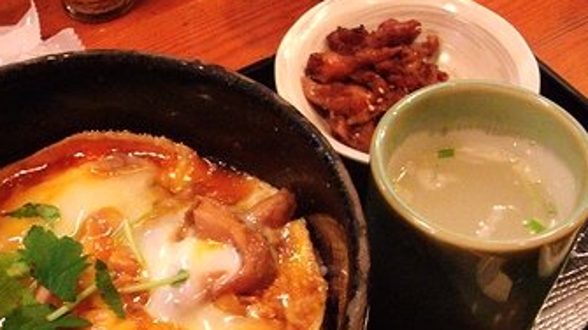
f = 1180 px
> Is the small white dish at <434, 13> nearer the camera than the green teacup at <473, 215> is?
no
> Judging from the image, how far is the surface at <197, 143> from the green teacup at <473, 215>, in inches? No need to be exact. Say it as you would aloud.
four inches
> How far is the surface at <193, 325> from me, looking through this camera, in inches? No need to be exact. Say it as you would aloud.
fourteen inches
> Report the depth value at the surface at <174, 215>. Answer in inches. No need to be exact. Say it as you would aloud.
fifteen inches
